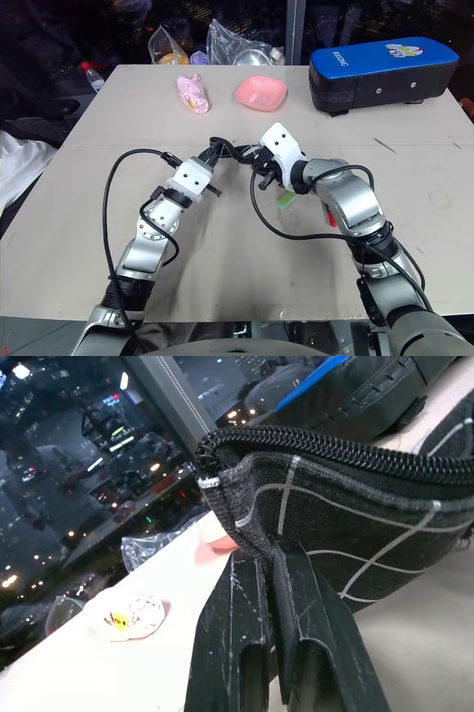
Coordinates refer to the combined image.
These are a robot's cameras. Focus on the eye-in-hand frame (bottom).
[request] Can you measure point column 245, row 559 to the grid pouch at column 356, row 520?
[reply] I get 3.8 cm.
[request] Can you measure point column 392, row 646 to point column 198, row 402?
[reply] I get 66.4 cm.
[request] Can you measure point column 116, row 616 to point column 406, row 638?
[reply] I get 26.7 cm.
